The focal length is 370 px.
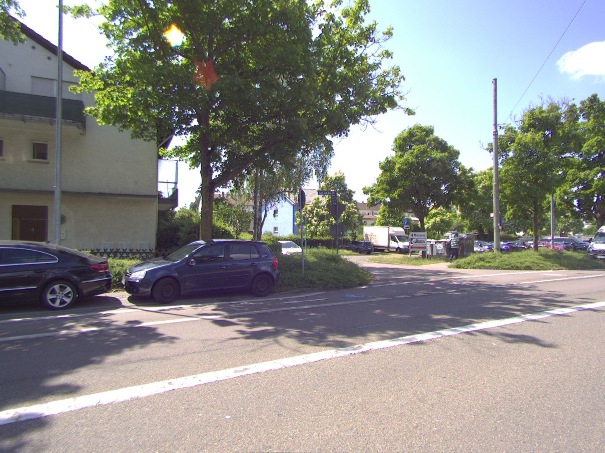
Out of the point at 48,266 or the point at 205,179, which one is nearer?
the point at 48,266

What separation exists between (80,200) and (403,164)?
19561 mm

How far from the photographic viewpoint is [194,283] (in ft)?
29.9

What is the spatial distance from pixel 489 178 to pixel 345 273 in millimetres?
15522

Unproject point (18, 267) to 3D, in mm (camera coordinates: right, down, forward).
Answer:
(-5789, 793, 7273)

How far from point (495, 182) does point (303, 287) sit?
755 inches

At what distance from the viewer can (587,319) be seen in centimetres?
676

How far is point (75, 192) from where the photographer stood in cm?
1557

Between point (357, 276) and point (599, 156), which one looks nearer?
point (357, 276)

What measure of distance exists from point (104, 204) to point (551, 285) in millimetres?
17537

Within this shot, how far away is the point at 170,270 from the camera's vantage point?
880 cm

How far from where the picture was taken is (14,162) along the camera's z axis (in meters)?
15.2

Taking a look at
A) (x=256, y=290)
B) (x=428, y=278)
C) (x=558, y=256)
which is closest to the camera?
(x=256, y=290)

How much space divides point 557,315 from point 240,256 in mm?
6950

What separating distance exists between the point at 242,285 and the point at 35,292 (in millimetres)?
4630

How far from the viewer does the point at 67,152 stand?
16036 millimetres

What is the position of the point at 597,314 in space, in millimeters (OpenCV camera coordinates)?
(5427, 1567, 7182)

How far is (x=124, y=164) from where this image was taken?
1708 cm

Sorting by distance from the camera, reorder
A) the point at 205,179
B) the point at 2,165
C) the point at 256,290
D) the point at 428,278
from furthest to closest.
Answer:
1. the point at 2,165
2. the point at 428,278
3. the point at 205,179
4. the point at 256,290

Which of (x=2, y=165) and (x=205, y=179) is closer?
(x=205, y=179)

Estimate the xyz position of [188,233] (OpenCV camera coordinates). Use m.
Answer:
(-4.90, 0.28, 15.68)

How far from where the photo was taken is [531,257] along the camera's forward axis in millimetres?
20914

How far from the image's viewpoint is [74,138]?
16.2 m
